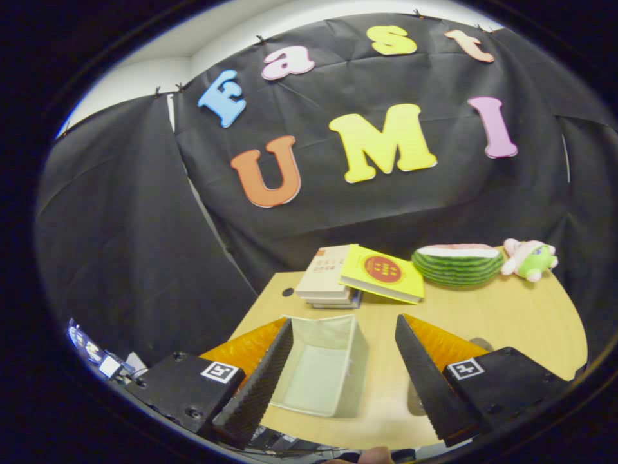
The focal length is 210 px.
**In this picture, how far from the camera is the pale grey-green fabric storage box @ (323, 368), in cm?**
44 cm

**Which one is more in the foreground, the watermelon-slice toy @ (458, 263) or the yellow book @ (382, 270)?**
the watermelon-slice toy

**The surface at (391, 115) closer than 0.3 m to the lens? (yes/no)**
no

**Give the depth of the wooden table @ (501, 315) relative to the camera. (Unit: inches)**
13 in

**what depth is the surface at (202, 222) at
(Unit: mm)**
1078 mm

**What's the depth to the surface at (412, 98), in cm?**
55 cm

